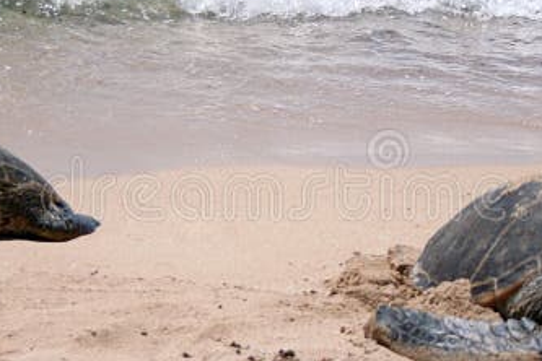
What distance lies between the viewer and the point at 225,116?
7.06m

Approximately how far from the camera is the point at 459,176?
6.09 m

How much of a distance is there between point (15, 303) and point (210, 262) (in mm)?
893

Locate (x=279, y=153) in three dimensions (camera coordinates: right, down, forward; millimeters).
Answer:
(45, -149, 6445)

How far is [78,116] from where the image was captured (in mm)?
7081

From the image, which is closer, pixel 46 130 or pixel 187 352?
pixel 187 352

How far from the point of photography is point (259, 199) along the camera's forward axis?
582cm

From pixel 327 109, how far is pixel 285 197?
4.97 ft

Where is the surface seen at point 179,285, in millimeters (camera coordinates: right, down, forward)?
(-375, 432, 4793)

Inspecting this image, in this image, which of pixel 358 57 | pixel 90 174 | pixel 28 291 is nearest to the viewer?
pixel 28 291

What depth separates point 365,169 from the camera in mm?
6220

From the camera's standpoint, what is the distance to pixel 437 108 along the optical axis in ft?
23.9

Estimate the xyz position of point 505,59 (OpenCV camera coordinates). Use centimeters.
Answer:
(172, -89, 852)

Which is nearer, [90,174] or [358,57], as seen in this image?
[90,174]

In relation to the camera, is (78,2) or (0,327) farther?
(78,2)

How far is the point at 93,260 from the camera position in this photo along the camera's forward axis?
5138 millimetres

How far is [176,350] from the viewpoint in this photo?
13.6ft

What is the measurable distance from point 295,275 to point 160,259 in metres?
0.62

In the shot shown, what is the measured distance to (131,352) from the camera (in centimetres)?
414

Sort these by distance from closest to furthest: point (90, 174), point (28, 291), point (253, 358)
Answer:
point (253, 358)
point (28, 291)
point (90, 174)

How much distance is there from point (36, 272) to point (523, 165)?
2752 mm

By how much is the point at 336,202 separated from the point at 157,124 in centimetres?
156

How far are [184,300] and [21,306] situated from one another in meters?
0.64
